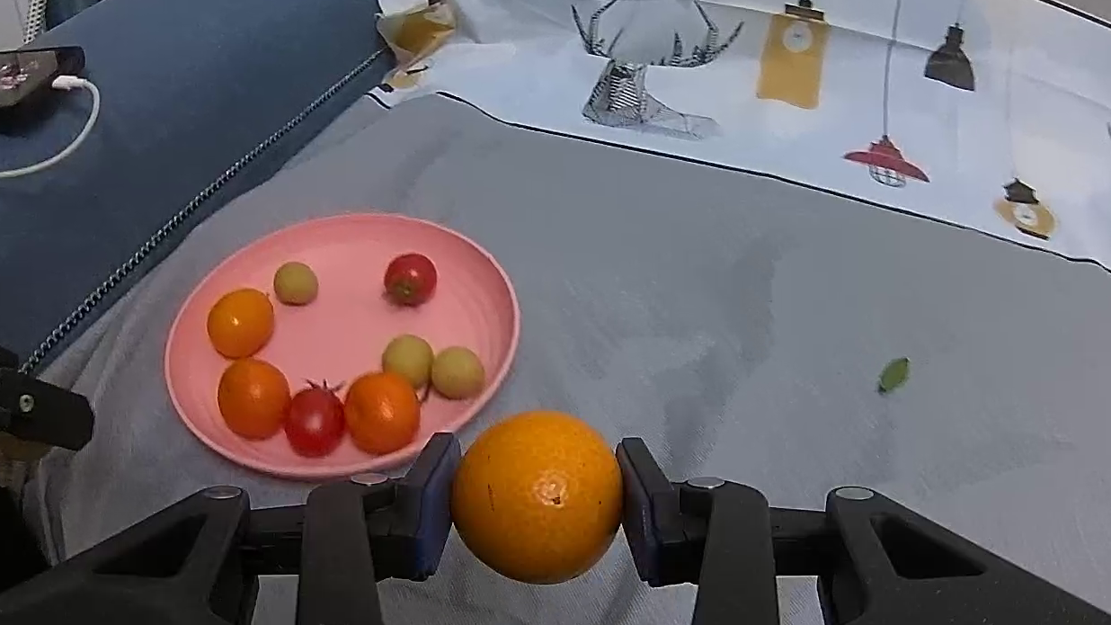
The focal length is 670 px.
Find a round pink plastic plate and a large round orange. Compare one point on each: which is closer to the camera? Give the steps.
Round pink plastic plate: pixel (333, 338), depth: about 36.2 cm
Large round orange: pixel (383, 412), depth: about 29.3 cm
Compare the depths: 29.3 < 36.2
Answer: large round orange
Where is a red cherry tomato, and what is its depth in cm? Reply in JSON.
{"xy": [408, 273], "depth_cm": 37.4}
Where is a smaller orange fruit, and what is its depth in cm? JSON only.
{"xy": [253, 396], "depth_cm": 29.7}
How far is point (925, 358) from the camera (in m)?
0.355
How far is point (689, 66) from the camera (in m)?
0.600
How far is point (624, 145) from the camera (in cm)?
53.5
